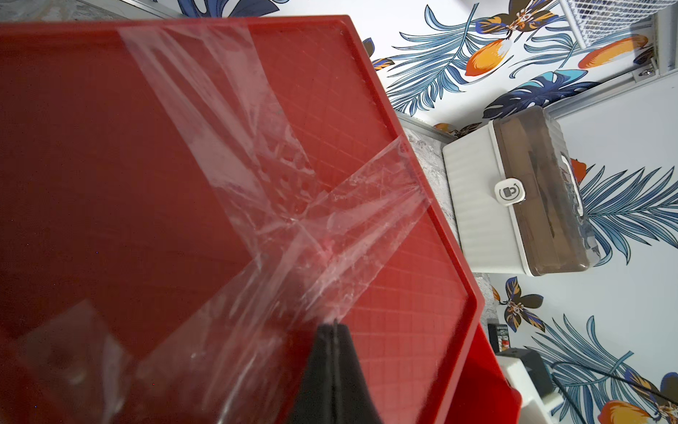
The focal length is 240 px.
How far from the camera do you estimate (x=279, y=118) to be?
10.3cm

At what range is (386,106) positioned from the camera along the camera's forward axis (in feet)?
0.482

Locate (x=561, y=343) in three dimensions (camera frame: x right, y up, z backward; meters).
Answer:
(0.553, -0.305, -0.628)

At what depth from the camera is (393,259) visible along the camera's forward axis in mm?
130

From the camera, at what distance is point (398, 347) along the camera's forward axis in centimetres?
12.2

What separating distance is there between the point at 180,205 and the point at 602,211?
84.0 centimetres

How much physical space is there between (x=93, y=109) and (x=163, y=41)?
0.032 m

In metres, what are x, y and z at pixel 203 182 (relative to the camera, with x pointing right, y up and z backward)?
(-0.045, 0.009, -0.080)

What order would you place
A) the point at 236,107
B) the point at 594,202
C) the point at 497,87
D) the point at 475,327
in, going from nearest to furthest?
the point at 236,107, the point at 475,327, the point at 497,87, the point at 594,202

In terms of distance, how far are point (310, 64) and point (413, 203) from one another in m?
0.093

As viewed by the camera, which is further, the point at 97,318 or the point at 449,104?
the point at 449,104

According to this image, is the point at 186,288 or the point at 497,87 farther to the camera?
the point at 497,87

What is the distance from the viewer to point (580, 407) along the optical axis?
0.598 m

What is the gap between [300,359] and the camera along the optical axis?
9.2cm

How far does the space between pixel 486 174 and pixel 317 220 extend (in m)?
0.590

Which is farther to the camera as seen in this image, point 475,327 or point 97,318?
point 475,327

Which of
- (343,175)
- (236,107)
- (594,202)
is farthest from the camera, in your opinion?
(594,202)

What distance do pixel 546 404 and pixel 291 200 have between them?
0.951 feet

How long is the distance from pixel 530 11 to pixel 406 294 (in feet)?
1.596

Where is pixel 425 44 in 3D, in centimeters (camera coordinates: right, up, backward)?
(14.9, 27.2, -41.4)

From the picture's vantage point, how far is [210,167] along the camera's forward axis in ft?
0.270

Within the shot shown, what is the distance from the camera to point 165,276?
0.071 meters

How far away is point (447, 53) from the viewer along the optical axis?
1.437 ft
